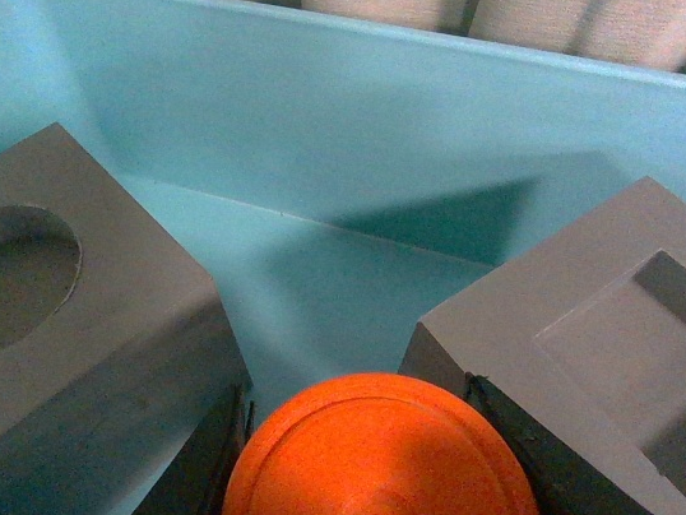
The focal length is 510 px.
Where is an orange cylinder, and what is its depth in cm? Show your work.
Location: (384, 482)
Edge pixels: (231, 475), (525, 475)
Size in the image = 525 - 231 = 294 px
True size ~ 4.4 cm
Distance = focal length * true size / size in the image = 510 * 4.4 / 294 = 7.6 cm
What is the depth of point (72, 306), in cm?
14.1
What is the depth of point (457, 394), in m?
0.131
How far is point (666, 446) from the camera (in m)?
0.114
